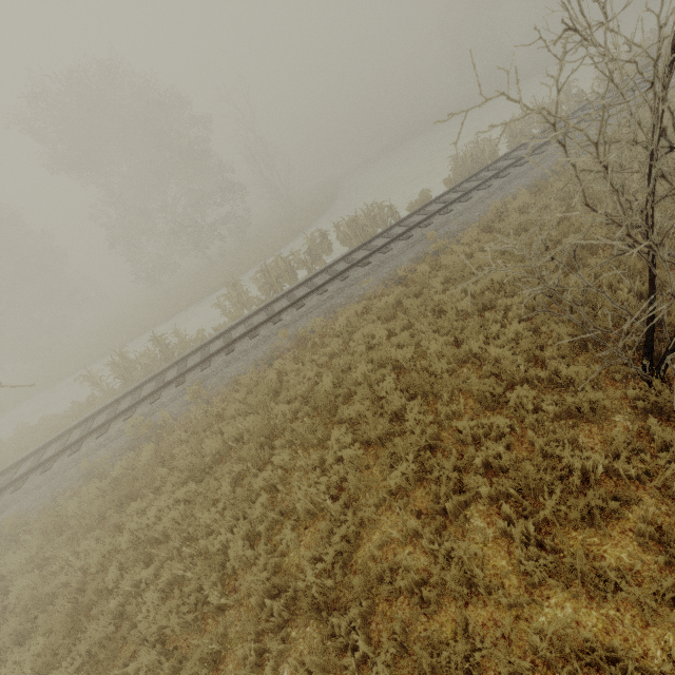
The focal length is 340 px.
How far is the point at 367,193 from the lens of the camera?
1187 inches

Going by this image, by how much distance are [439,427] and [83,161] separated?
32.4 meters

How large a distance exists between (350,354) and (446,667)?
6773mm

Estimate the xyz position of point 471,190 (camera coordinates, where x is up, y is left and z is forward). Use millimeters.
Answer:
(6021, -5503, 13812)

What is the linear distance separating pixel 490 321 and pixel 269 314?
830cm

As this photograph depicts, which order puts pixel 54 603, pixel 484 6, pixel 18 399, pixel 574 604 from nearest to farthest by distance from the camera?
1. pixel 574 604
2. pixel 54 603
3. pixel 18 399
4. pixel 484 6

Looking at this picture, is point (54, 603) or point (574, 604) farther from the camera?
point (54, 603)

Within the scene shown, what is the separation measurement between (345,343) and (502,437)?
5249 millimetres

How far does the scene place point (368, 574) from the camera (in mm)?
4598

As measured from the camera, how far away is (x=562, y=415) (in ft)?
17.0

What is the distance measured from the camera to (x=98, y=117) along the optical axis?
2453 cm

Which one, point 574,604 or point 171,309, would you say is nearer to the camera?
point 574,604

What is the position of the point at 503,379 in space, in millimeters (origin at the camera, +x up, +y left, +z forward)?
(-791, -3153, 6406)

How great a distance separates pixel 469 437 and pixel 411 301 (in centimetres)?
438

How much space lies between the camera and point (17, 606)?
21.2ft

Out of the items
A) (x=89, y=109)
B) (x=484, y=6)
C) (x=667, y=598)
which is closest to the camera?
(x=667, y=598)

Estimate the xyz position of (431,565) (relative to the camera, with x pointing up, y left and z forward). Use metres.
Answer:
(-2.79, -1.15, 4.12)

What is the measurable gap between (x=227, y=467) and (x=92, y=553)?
328cm

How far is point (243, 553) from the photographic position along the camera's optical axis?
5.52 metres

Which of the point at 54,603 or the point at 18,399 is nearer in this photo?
the point at 54,603

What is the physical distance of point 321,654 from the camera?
4.10 meters
